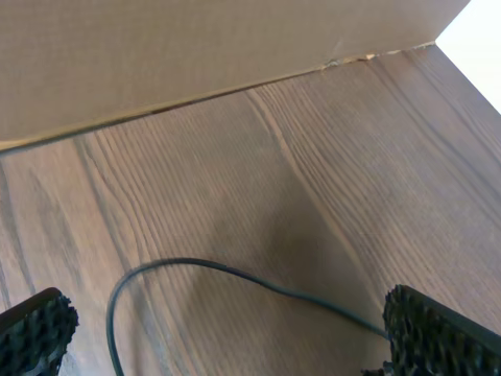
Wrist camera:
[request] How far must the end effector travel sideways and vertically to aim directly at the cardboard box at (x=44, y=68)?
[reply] 0.137 metres left, 0.042 metres up
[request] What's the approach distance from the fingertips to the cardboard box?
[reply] 0.193 metres
